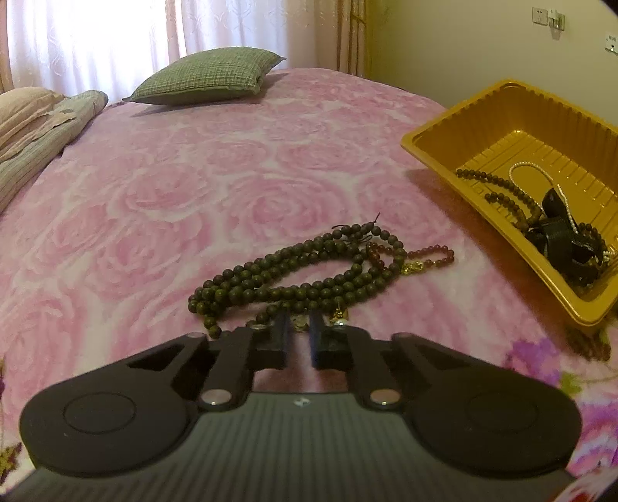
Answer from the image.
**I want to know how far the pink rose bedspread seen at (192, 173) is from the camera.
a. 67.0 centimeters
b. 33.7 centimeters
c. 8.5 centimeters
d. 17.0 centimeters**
b

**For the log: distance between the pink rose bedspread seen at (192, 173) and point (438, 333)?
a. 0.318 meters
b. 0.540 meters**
a

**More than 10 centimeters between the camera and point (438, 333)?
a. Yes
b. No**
a

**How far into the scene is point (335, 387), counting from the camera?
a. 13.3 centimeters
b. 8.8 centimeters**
a

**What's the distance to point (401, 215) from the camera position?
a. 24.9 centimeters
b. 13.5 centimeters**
a

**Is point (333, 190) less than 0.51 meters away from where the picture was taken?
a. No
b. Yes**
b

